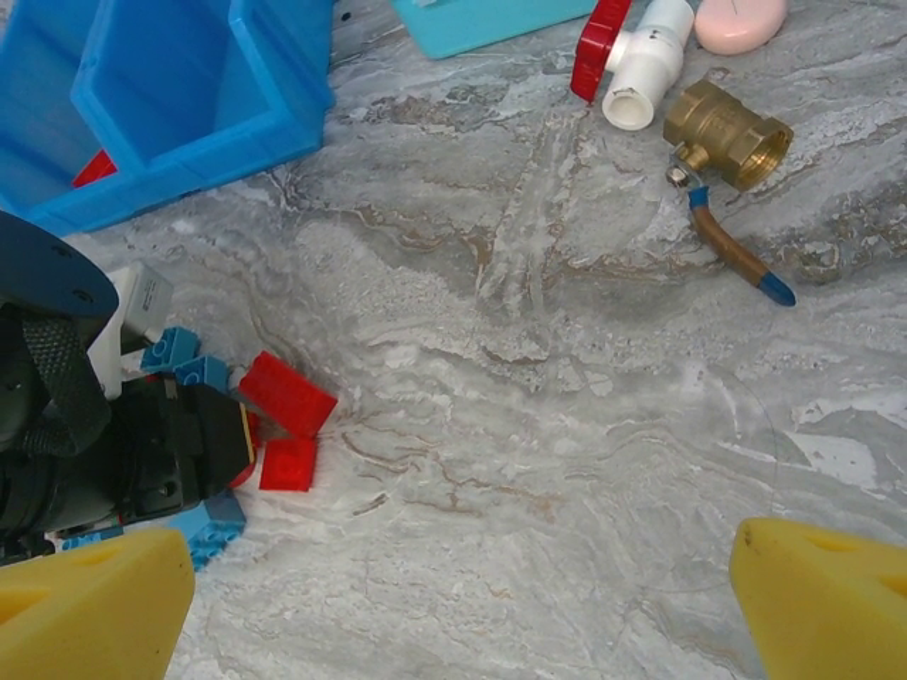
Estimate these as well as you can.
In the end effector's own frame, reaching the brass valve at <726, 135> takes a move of 140 millimetres right, 47 millimetres up and 231 millimetres forward.
